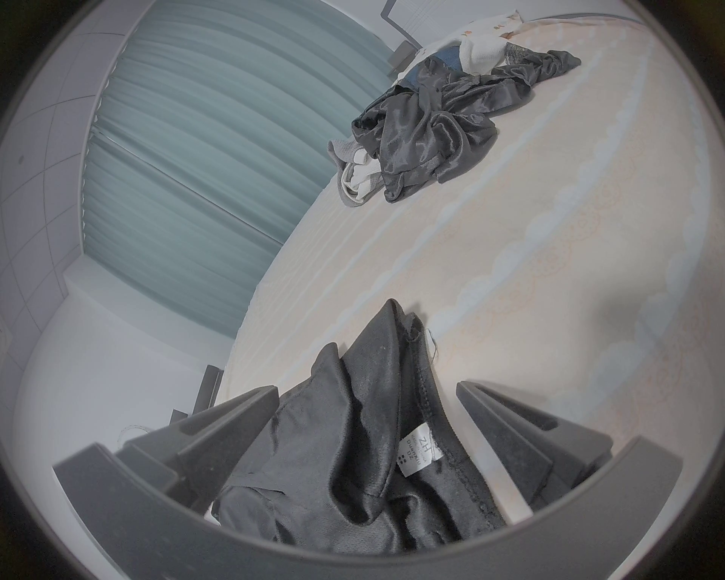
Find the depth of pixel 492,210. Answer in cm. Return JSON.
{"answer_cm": 12.0}
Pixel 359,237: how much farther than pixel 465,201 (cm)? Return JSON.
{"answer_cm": 13.7}
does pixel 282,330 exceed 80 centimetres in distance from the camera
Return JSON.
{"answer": false}
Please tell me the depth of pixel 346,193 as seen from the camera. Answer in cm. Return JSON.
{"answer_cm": 34.7}
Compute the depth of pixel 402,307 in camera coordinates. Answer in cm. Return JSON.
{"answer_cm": 15.0}
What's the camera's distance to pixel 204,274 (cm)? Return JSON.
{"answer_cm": 156.8}
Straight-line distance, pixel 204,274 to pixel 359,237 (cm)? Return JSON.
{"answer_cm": 199.3}
